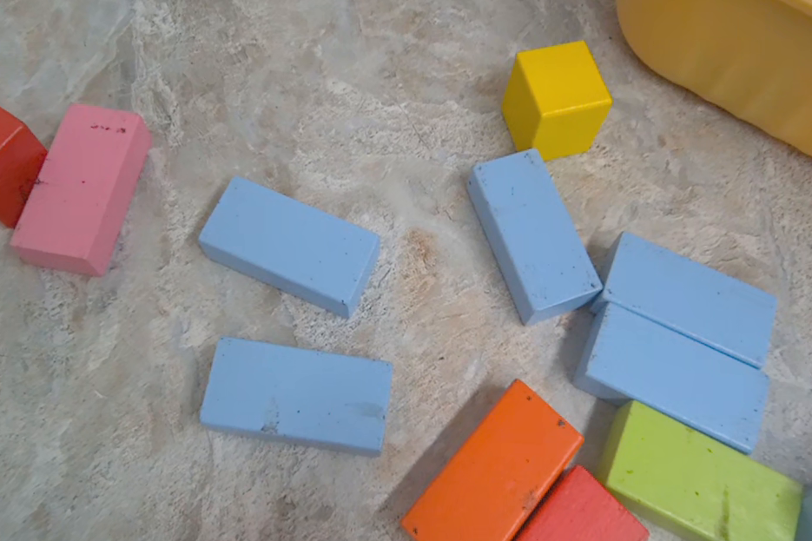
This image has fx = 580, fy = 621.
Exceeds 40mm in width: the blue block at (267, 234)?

No.

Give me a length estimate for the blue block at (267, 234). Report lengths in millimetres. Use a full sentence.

At full length, the blue block at (267, 234) measures close to 60mm.

